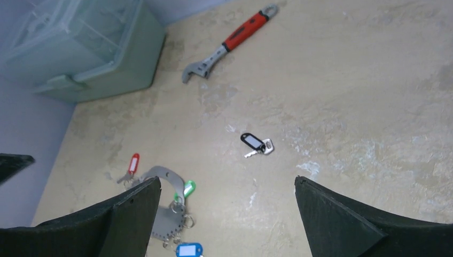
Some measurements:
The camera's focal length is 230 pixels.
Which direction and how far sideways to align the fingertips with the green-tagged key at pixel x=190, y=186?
2.8 in to the left, roughly.
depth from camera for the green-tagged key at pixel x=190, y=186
16.7 in from the camera.
